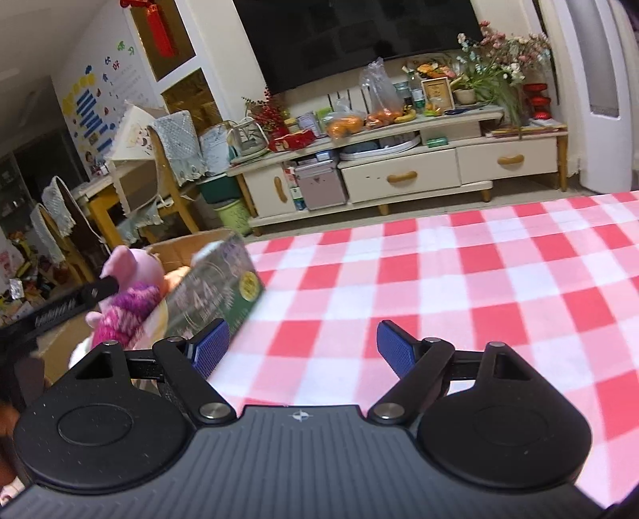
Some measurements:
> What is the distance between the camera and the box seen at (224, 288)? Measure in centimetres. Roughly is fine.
About 33 cm.
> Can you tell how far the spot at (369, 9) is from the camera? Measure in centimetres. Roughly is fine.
I'd estimate 104 cm.
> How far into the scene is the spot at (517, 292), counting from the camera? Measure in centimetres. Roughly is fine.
The camera is 25 cm from the spot at (517, 292).
